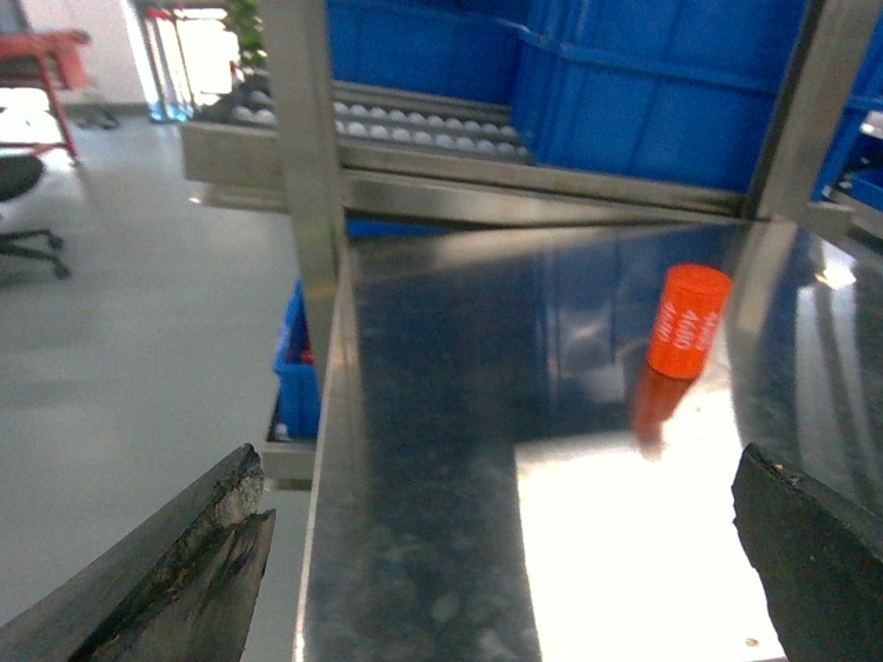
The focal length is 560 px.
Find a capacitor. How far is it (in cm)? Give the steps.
Location: (686, 322)
Edge pixels: (668, 376), (704, 265)
Apparent size = √((704 - 668)² + (376 - 265)²) = 117 px
Actual size ≈ 9.4 cm
Depth = focal length × actual size / apparent size = 560 × 9.4 / 117 = 45.0 cm
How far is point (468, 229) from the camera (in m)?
0.757
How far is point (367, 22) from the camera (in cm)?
107.7
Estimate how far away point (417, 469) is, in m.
0.372
